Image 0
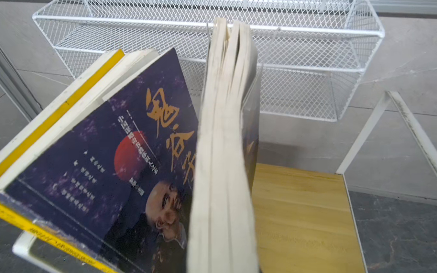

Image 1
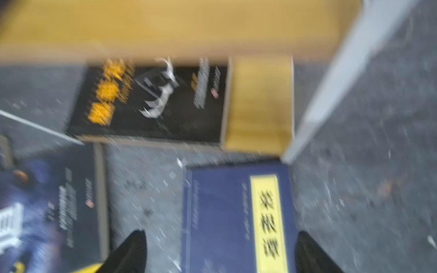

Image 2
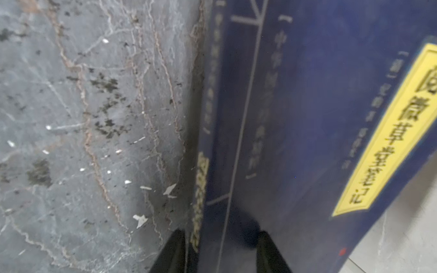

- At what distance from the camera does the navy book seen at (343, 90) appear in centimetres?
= 8.1
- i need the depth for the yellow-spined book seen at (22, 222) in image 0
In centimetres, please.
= 13.6
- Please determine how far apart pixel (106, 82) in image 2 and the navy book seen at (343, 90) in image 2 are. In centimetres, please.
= 10.1
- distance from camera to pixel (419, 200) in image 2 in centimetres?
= 32.7
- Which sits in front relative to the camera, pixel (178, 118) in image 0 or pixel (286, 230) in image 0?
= pixel (178, 118) in image 0
